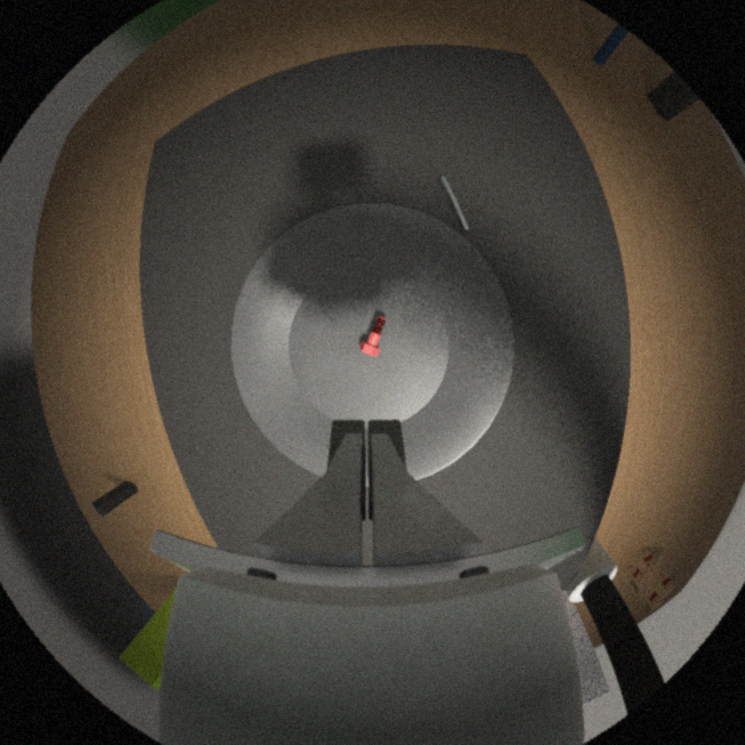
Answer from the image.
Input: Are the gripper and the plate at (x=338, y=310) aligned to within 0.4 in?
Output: nope
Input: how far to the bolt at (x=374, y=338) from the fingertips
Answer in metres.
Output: 0.11 m
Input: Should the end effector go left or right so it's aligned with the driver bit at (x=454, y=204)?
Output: right
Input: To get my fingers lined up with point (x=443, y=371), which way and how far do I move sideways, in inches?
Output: 2 in right
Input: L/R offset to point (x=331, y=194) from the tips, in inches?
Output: 1 in left
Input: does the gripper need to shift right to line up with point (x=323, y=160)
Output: nope
